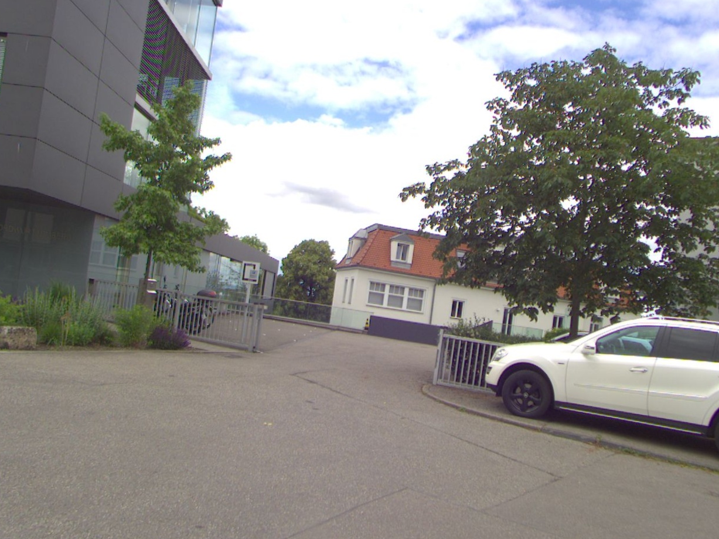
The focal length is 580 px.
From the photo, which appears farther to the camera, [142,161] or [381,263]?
[381,263]

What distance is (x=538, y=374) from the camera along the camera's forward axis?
28.8 ft

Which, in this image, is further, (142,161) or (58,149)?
(58,149)

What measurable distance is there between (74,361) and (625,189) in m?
10.4

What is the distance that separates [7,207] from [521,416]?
1462 cm

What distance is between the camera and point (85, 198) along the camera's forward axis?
14968 mm

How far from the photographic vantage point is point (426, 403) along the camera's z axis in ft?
31.1

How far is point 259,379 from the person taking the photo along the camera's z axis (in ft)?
31.1

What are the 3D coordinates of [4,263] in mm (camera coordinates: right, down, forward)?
(-9731, -144, 15901)

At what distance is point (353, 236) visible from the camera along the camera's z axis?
44.0 m

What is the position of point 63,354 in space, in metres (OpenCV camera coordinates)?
(-4.70, 1.30, 9.15)

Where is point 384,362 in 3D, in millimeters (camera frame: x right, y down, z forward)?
(692, 2483, 15945)

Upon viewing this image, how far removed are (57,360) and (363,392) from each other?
15.6ft

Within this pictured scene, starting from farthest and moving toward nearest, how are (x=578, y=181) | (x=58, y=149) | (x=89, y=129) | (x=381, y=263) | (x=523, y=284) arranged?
(x=381, y=263), (x=89, y=129), (x=58, y=149), (x=523, y=284), (x=578, y=181)

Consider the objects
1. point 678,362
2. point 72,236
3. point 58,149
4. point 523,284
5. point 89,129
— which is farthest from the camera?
point 72,236

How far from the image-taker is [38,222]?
15969 mm

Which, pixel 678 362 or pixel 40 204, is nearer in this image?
pixel 678 362

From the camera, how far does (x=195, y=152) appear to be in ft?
41.3

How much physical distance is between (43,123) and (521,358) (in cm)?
1101

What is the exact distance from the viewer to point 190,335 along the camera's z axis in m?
14.6

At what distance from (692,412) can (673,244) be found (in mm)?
4741

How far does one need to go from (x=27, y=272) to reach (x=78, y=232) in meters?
1.72

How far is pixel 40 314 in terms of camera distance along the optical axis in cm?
1102
